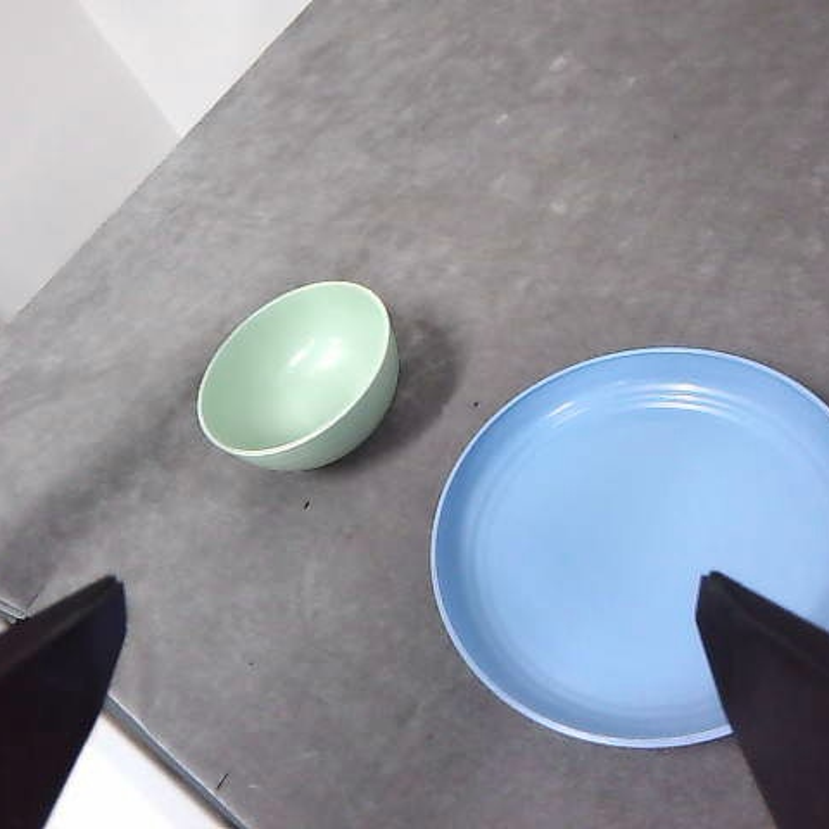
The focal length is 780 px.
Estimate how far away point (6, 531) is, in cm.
58.5
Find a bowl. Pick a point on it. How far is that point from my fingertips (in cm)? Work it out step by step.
Where the fingertips would meet: pixel (417, 599), depth ≈ 12.3 cm
Bowl: pixel (299, 384), depth ≈ 54.2 cm
Ahead = object depth − fingertip depth = 54.2 − 12.3 = 41.9 cm
Right of the fingertips ≈ -7.9 cm
Down from the fingertips ≈ -4.9 cm
Straight-line distance = √(ahead² + right² + down²) = √(41.9² + (-7.9)² + (-4.9)²) = 42.9 cm
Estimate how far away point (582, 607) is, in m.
0.364
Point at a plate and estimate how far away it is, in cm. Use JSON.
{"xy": [645, 470], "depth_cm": 39.3}
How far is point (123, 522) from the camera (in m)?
0.539
